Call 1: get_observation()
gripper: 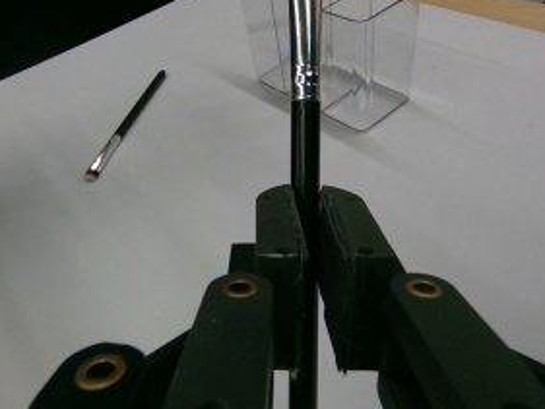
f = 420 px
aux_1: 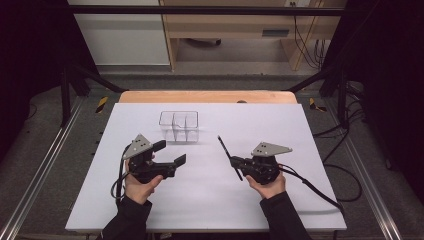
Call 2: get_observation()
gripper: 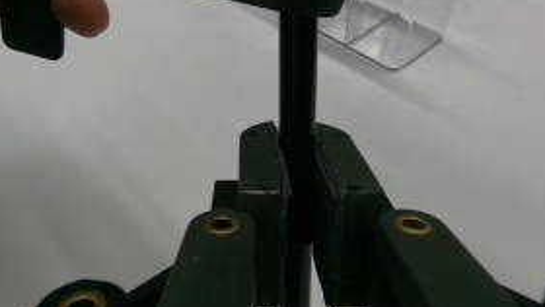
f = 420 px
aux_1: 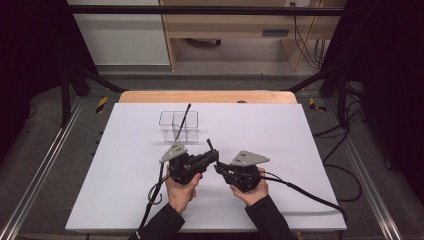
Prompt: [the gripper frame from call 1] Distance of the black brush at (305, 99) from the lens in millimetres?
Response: 85 mm

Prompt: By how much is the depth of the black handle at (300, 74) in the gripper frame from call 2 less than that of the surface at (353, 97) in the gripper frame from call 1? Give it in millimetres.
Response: 218 mm

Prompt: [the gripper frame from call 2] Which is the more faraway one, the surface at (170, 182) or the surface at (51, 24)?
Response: the surface at (170, 182)

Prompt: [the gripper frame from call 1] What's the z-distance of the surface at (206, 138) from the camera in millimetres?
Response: 335 mm

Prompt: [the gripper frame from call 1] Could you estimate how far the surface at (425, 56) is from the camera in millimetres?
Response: 366 mm

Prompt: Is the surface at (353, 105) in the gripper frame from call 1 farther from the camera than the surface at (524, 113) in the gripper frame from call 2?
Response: yes

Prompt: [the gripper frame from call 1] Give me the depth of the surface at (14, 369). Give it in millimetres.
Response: 224 mm

